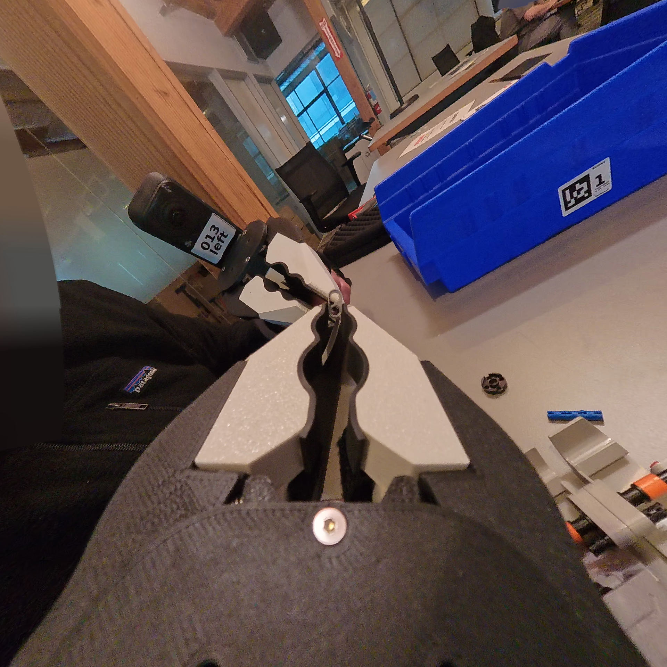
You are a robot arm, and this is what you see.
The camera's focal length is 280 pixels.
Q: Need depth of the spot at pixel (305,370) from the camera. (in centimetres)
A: Maybe 9.5 centimetres.
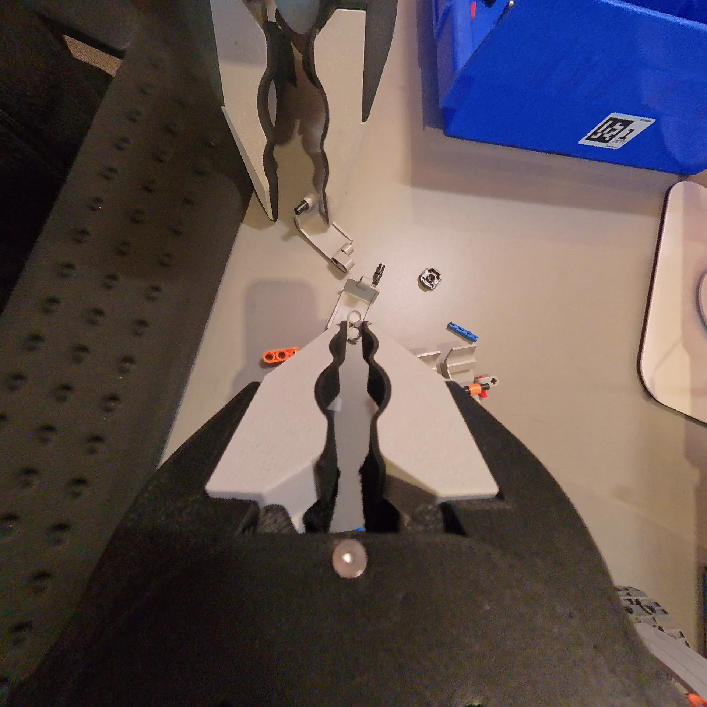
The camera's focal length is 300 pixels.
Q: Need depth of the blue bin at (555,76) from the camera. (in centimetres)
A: Maybe 19.7 centimetres.
